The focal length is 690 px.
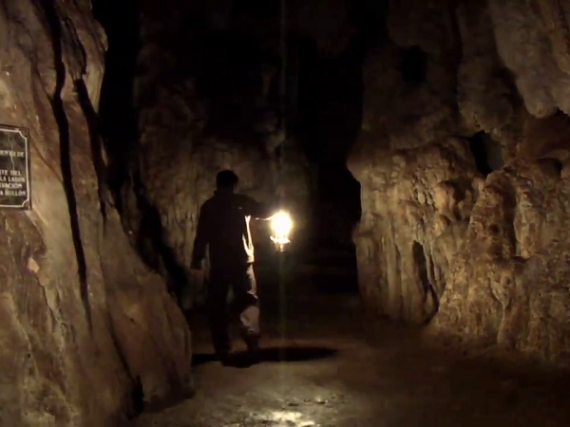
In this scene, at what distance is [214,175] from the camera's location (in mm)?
13164

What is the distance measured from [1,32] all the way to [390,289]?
7664 mm

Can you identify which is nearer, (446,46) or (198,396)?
(198,396)

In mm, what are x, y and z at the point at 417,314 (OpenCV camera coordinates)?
(2013, 1537, 10398)

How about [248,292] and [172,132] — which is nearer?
[248,292]

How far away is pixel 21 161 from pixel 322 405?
3.19 m

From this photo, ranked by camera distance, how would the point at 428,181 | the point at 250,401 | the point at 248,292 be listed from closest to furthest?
the point at 250,401
the point at 248,292
the point at 428,181

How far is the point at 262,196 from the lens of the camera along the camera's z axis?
1434 centimetres

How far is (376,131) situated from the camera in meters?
11.4

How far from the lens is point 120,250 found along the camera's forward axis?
19.2 ft

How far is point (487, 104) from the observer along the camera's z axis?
9.40 meters

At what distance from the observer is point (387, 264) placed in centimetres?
1121

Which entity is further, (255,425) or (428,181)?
(428,181)

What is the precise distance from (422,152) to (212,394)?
543 centimetres

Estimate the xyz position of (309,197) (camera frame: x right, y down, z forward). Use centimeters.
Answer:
(56, -36, 1591)

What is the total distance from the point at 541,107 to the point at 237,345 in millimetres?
4800

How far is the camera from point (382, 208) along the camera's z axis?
36.5 feet

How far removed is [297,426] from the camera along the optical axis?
214 inches

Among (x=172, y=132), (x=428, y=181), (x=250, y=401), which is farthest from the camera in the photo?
(x=172, y=132)

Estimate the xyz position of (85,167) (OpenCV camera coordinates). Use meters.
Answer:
(-1.57, -0.36, 5.46)

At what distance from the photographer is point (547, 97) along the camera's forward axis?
8131 mm

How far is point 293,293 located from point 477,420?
960 centimetres

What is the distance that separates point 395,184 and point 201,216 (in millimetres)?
4188
